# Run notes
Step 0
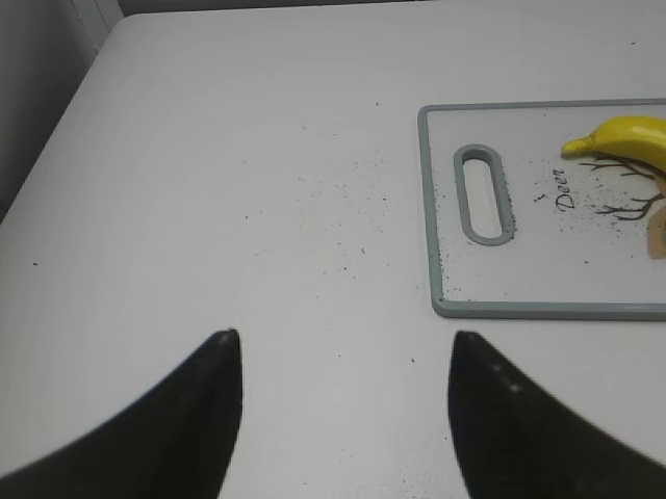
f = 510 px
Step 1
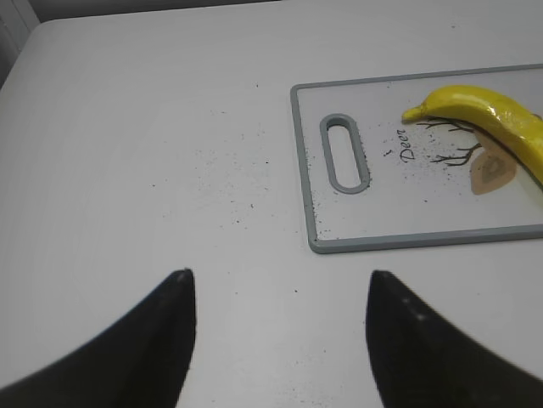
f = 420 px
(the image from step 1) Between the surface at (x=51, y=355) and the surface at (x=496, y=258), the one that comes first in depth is the surface at (x=51, y=355).
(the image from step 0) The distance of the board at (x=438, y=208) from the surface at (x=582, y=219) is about 11 cm.
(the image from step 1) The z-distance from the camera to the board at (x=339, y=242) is 37 cm.
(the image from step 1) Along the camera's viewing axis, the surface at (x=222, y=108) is 50 cm out.
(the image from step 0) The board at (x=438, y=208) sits 42 cm from the camera.
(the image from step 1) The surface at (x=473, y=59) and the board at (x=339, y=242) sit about 32 cm from each other.
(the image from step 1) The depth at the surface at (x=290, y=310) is 34 cm.
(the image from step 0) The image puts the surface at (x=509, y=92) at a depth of 51 cm.
